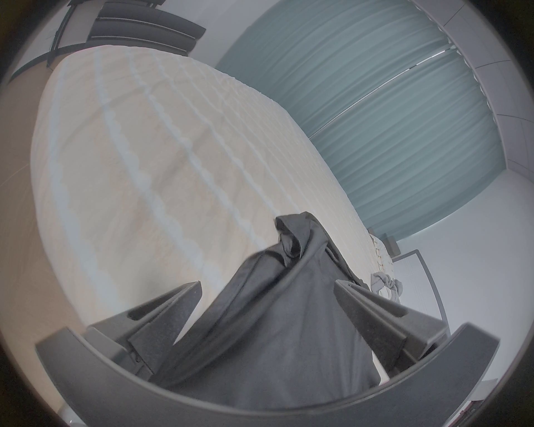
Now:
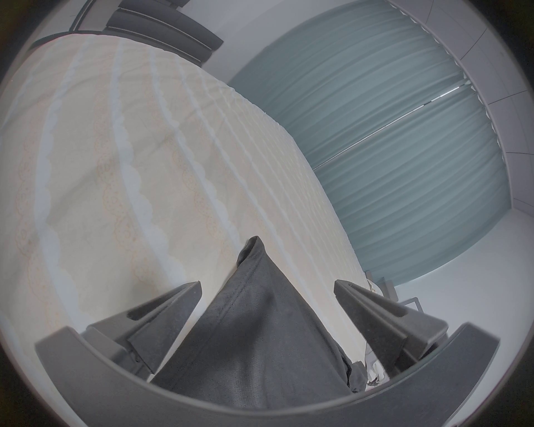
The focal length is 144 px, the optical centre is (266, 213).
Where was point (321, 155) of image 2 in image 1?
[316, 123]
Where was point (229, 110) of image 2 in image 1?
[239, 97]
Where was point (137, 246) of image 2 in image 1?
[232, 165]
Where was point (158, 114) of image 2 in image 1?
[210, 106]
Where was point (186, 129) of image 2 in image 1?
[226, 114]
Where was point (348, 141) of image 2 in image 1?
[339, 107]
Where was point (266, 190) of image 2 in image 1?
[276, 148]
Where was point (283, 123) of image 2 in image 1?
[276, 97]
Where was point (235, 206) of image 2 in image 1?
[263, 155]
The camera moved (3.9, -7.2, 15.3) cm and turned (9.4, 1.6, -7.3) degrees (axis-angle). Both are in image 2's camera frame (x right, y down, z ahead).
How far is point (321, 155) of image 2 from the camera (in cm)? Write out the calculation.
Match in image 1: (316, 123)
Lens distortion: too large to triangulate
Depth by eye: about 133.2 cm
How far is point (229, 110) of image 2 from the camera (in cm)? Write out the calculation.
Match in image 1: (239, 97)
Lens distortion: too large to triangulate
Depth by eye: about 32.5 cm
